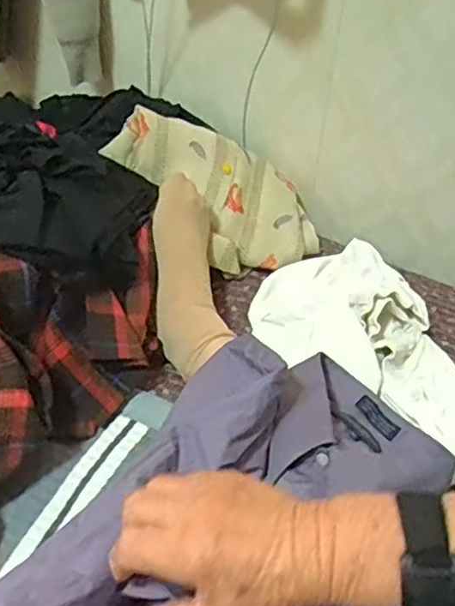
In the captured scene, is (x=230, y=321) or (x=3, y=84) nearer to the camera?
(x=230, y=321)

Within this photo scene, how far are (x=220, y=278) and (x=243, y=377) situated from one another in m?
0.228

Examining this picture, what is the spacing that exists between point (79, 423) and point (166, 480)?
26.1 centimetres

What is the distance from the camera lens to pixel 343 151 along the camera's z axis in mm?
868

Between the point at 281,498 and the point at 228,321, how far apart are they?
405 millimetres

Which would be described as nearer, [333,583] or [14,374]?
[333,583]

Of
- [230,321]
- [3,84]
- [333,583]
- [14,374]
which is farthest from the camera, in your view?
[3,84]

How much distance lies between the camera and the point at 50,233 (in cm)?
62.7

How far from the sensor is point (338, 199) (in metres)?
0.910

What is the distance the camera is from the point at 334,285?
75.2 cm

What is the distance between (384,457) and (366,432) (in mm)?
47

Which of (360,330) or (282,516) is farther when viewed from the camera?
(360,330)

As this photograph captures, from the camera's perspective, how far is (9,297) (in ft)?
2.000

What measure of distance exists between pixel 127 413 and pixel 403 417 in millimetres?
283

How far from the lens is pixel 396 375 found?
682 mm

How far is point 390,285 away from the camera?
727 mm

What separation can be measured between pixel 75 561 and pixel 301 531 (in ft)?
0.491

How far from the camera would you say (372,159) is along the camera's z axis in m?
0.853

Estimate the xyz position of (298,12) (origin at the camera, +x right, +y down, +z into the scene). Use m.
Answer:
(0.089, -0.368, 0.781)

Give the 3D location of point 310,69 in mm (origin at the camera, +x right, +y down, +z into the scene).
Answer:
(109, -309, 821)

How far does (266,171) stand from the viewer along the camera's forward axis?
884mm

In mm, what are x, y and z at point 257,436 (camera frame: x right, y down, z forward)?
(24, 107, 524)

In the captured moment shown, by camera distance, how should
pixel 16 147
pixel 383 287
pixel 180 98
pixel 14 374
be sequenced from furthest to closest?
pixel 180 98 → pixel 383 287 → pixel 16 147 → pixel 14 374
